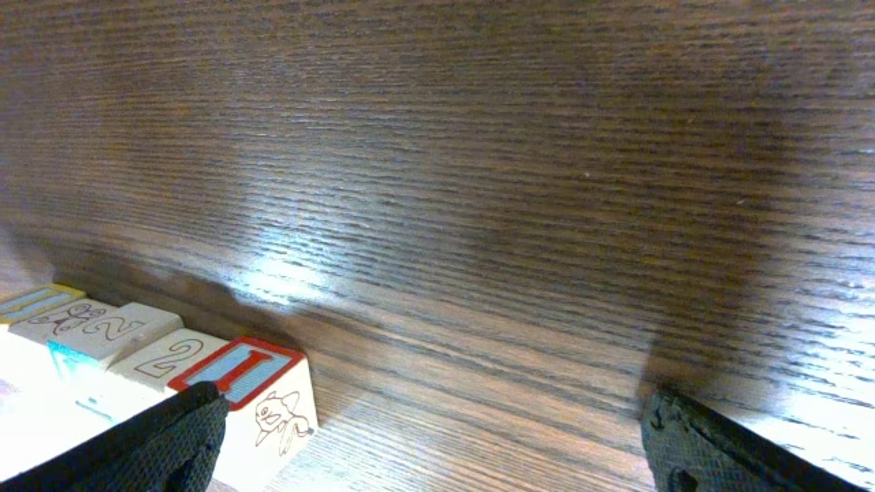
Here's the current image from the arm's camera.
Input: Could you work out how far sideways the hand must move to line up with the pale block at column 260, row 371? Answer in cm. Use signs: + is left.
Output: +5.3
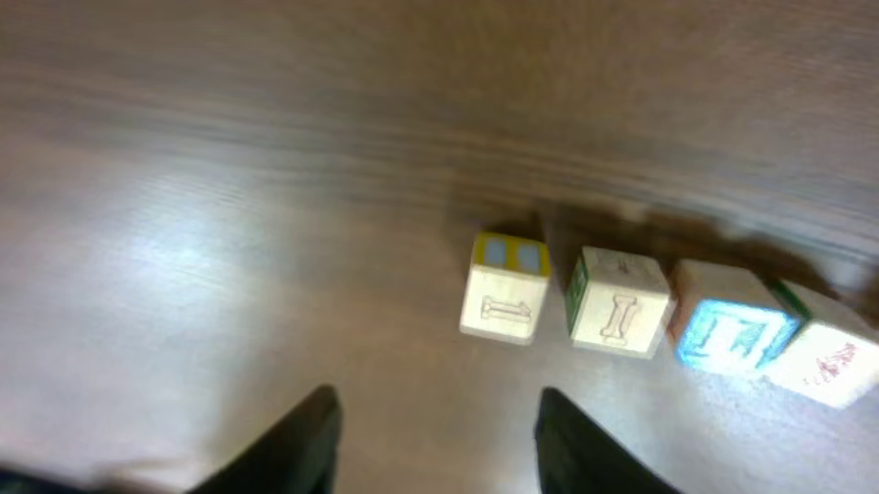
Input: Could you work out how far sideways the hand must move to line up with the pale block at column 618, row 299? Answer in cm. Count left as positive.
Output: -7.0
